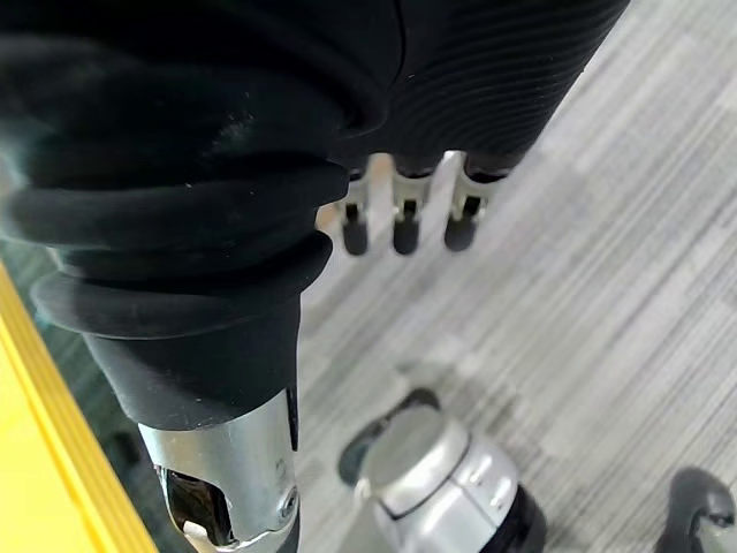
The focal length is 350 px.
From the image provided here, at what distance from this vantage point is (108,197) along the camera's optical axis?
0.048 meters

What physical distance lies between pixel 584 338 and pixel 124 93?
605 millimetres

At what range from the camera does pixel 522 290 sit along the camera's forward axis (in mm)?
548

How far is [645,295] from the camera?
510mm

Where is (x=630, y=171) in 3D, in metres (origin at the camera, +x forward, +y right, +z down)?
(0.545, 0.426, -0.190)

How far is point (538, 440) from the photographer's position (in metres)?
0.506

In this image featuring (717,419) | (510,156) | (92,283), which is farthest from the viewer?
(717,419)

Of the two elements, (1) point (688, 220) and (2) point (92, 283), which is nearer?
(2) point (92, 283)

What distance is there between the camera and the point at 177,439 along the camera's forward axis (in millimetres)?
78

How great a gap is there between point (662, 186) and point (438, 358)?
43.5 cm

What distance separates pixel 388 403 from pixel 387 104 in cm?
53.5

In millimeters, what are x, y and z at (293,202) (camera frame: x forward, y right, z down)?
(62, -12, -16)

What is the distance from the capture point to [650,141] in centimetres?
54.6

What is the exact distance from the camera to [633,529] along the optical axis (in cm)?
46.1

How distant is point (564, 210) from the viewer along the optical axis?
21.89 inches

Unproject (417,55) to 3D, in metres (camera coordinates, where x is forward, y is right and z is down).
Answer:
(0.066, 0.011, -0.045)

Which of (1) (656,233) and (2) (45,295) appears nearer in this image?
(2) (45,295)

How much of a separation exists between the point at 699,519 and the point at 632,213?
0.424 meters

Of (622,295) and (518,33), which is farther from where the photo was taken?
(622,295)

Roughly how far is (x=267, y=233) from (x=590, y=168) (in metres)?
0.656

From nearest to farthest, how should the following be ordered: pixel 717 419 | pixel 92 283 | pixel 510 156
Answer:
pixel 92 283, pixel 510 156, pixel 717 419

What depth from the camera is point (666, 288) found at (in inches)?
19.91

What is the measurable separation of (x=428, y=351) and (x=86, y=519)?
1.664 feet
